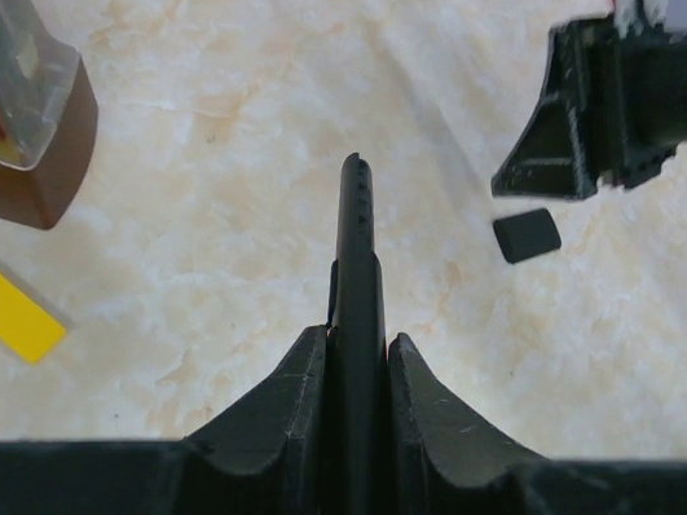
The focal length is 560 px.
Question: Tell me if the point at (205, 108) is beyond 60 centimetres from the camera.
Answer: no

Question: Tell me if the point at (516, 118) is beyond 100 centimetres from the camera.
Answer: no

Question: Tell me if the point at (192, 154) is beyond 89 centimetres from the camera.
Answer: no

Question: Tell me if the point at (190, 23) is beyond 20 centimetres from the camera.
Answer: yes

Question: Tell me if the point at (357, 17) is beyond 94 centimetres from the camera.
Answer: no

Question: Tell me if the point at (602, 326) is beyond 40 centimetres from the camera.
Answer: yes

